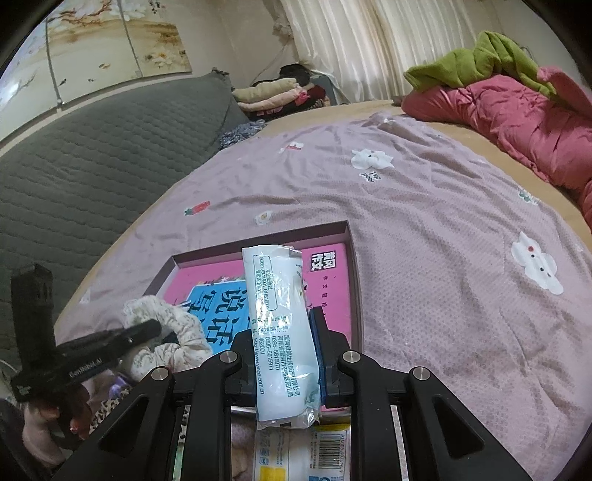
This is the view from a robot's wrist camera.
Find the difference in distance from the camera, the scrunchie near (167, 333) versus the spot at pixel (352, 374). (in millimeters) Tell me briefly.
It's 132 millimeters farther away.
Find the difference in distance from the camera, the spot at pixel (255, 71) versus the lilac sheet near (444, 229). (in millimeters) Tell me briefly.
It's 1635 millimeters farther away.
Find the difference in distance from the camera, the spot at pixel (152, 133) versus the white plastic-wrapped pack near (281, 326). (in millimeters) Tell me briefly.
It's 701 millimeters farther away.
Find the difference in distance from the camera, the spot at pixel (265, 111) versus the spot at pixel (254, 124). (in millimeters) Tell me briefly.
It's 217 millimeters farther away.
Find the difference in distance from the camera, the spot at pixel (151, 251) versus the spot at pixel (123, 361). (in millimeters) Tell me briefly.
It's 289 millimeters farther away.
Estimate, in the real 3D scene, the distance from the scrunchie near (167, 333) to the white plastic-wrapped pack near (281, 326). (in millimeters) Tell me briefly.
About 184 millimeters, straight-line.
